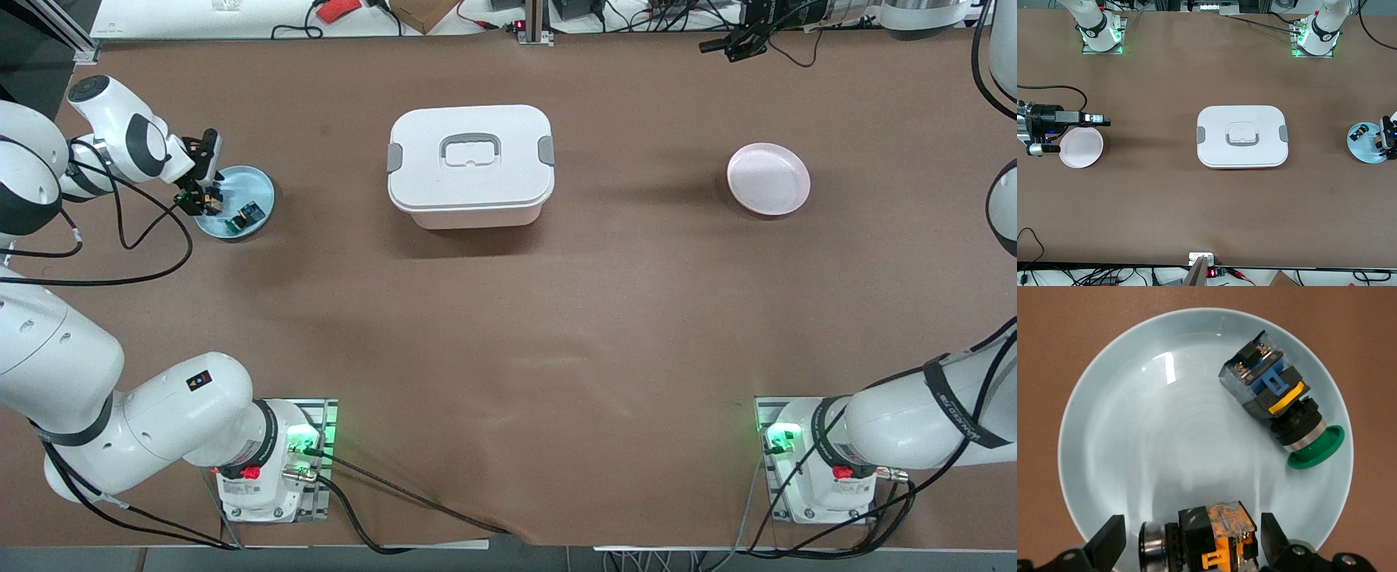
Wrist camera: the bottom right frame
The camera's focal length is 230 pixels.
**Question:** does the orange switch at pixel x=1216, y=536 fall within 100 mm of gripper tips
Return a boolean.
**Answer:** True

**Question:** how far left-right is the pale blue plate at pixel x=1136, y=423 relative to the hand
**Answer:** Left: 4.0 cm.

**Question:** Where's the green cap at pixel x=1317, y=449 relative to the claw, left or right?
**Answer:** Right.

